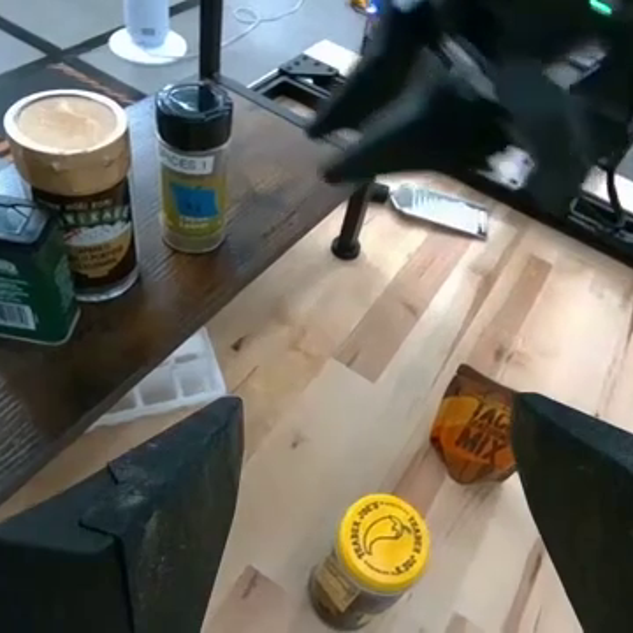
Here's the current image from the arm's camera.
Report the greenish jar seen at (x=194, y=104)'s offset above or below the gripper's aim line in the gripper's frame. 6.1 cm up
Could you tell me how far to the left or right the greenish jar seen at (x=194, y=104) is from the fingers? 8.3 cm left
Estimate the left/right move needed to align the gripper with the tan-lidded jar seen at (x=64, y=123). 14.1 cm left
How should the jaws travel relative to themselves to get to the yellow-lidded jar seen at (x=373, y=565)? 1.7 cm right, 15.9 cm down, 13.2 cm forward
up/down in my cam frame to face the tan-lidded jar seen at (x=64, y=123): up
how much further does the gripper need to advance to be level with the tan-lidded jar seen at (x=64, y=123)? around 20.7 cm
